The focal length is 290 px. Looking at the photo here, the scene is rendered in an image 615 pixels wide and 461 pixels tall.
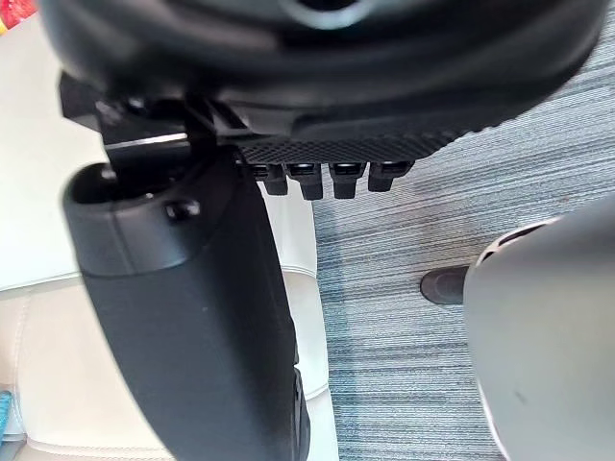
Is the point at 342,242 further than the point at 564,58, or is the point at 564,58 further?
the point at 342,242

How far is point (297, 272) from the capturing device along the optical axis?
474mm

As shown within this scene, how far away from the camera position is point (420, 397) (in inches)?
21.36

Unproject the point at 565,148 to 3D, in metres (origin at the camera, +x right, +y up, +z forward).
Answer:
(0.474, 0.164, 0.541)

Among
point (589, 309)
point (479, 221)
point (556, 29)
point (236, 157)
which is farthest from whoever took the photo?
point (479, 221)

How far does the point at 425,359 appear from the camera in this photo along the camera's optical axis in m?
0.551

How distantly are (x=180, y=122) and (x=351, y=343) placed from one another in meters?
0.610

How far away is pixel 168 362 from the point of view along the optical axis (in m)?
0.048

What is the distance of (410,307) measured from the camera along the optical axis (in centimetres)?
57.4

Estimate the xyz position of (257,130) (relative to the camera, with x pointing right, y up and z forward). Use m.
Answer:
(-0.011, 0.020, 0.055)

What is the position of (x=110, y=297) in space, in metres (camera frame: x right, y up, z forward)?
(-0.030, -0.009, 0.043)

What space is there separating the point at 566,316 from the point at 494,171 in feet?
1.728

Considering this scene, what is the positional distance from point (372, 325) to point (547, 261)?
473 mm

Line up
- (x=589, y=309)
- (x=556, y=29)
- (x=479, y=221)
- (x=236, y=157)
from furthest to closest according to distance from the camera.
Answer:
1. (x=479, y=221)
2. (x=589, y=309)
3. (x=236, y=157)
4. (x=556, y=29)

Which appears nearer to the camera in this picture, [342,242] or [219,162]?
[219,162]

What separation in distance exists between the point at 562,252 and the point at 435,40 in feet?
0.506

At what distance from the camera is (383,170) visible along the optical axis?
10.5 cm

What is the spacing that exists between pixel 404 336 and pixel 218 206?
591 mm

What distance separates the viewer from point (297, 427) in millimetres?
77

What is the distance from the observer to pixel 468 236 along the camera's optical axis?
565 millimetres

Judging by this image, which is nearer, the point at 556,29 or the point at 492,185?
the point at 556,29

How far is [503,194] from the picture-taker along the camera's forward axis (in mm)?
560

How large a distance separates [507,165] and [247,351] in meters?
0.666
